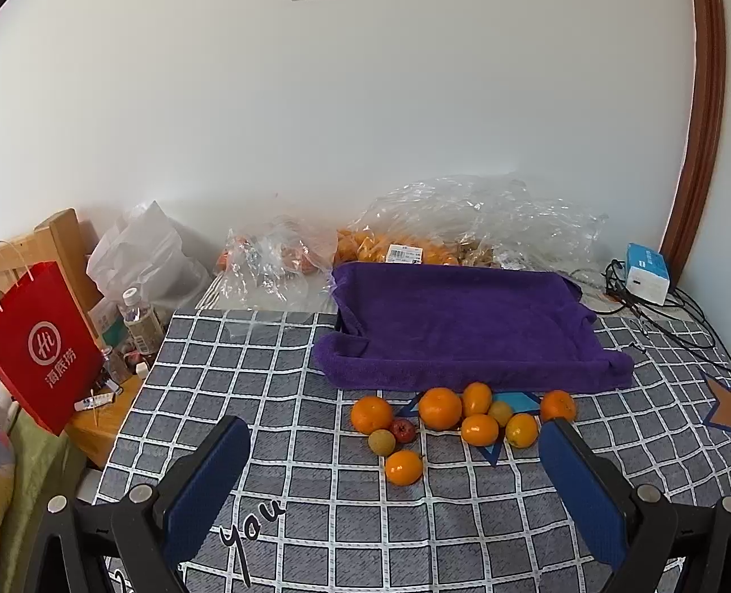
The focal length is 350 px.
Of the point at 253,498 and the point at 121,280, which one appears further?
the point at 121,280

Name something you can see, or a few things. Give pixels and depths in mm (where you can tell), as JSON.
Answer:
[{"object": "red paper bag", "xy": [38, 346]}, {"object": "tissue pack", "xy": [648, 272], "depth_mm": 476}, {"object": "purple towel-lined tray", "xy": [468, 323], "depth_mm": 447}, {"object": "small red fruit", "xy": [403, 430], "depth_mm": 305}]

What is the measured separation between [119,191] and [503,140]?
82.1 cm

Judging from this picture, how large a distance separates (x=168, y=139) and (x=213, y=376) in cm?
51.2

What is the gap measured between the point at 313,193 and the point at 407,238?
19.9 centimetres

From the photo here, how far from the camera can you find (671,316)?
0.456 metres

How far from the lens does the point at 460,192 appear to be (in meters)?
0.568

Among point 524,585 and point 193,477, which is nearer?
point 193,477

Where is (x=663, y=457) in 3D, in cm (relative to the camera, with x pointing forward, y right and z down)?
(24.3, 32.1, 17.1)

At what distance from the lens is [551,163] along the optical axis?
55.5cm

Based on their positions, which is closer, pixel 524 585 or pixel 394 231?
pixel 524 585

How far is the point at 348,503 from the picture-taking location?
0.830ft

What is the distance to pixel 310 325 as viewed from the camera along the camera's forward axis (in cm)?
44.8

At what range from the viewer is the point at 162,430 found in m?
0.306

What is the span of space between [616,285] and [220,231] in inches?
30.56

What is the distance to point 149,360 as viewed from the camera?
521mm

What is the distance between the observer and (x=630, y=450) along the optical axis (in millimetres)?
266

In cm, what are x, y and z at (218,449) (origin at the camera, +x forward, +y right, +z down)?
(8.4, -4.2, 4.1)
